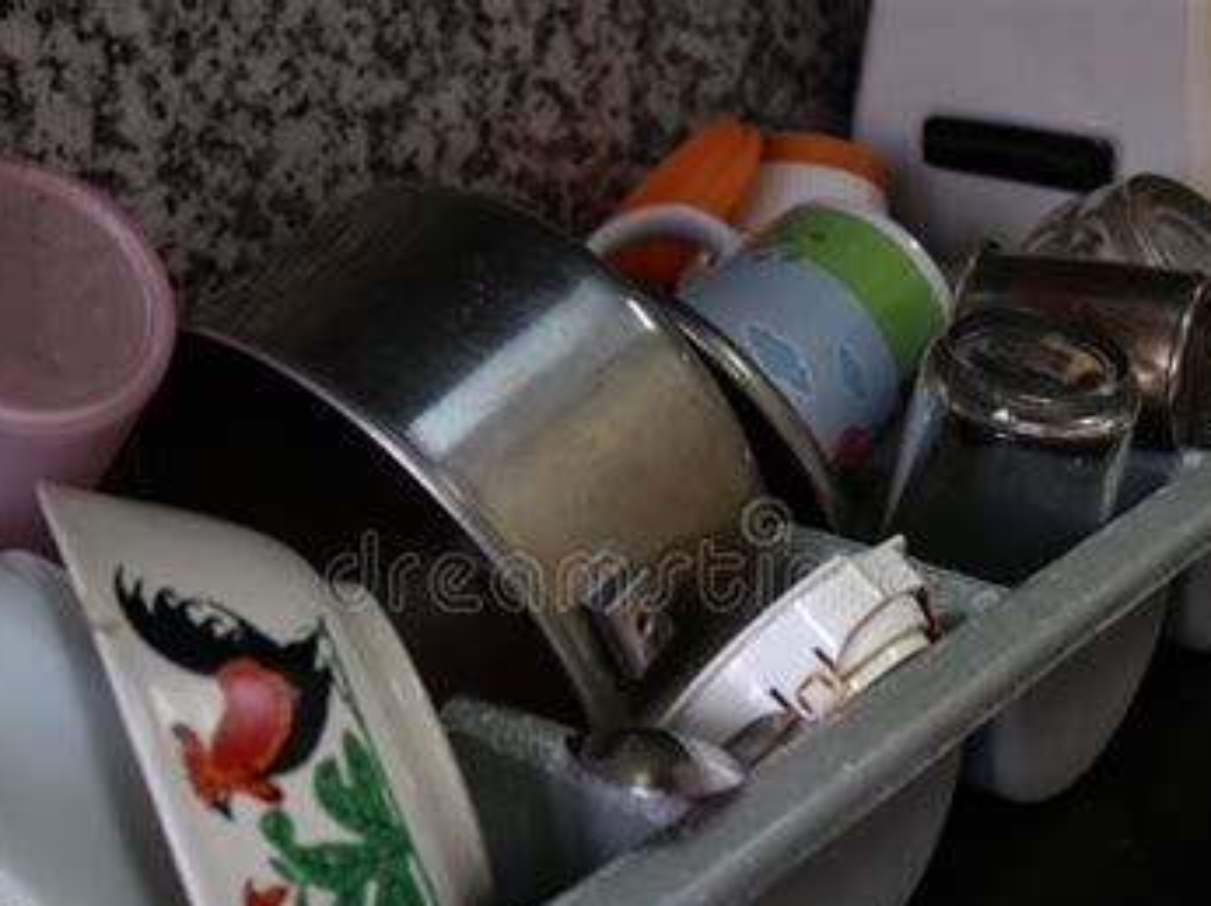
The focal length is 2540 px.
Which of the point at (659, 8) or the stainless steel pot at (467, 446) is the shorter distance from the camera?
The stainless steel pot at (467, 446).

If I'm looking through this camera, how far away is the glass jar at (1013, 442)?
0.740 m.

Can you see whether the ceramic dish at (281, 767) or the white cup at (810, 648) is farther from the camera?
The white cup.

How long would a straight line from the white cup at (810, 648) to the stainless steel pot at (467, 446) be?
0.103 m.

If I drew a straight line from the ceramic dish at (281, 767) to the metal spoon at (659, 760), how long would it be?
0.097 m.

Depth to the metal spoon at (659, 760), please.
0.612 m.

Give me the range from the camera to the point at (481, 459).
0.660 m.

